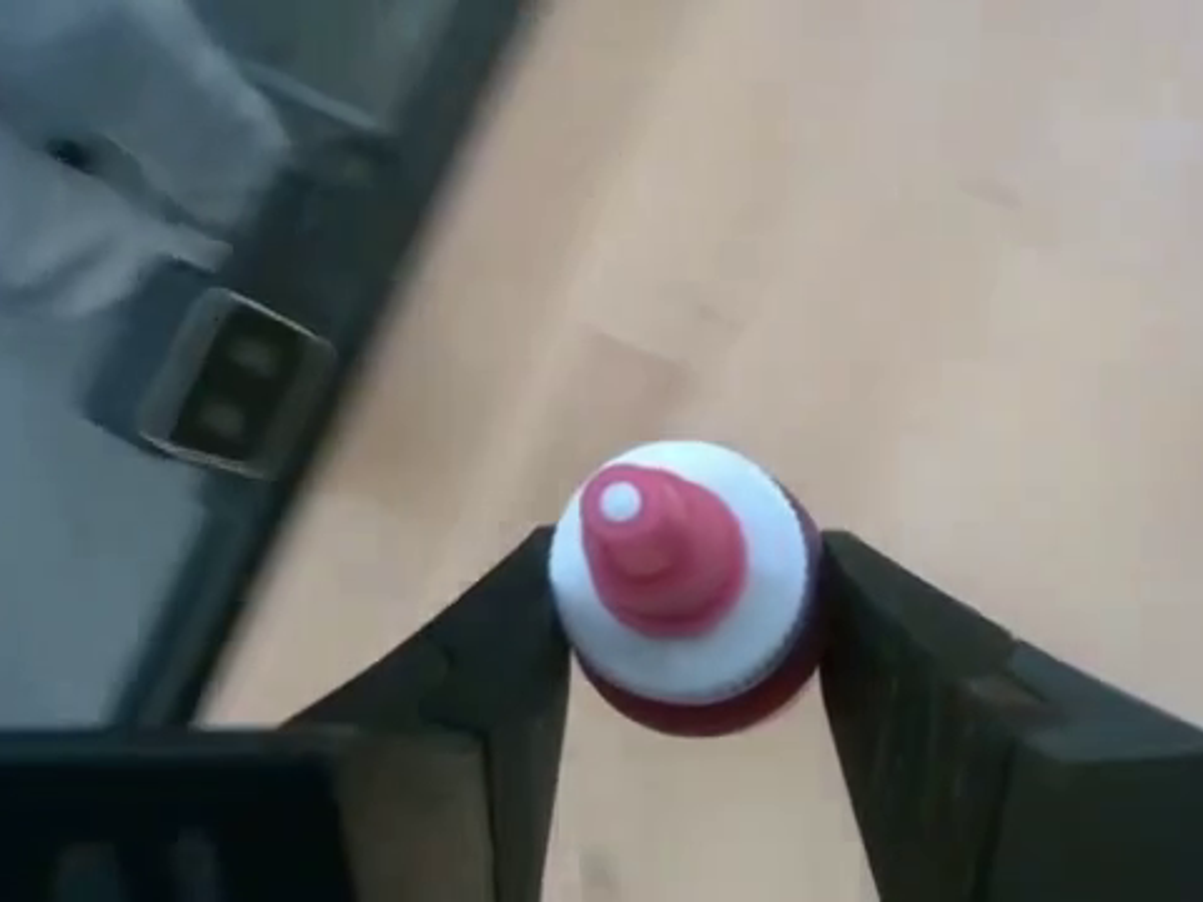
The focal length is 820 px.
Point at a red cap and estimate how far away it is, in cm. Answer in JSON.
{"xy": [660, 529], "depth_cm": 7.3}
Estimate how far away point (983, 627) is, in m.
0.076
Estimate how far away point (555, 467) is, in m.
0.224
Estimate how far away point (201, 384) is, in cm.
20.2
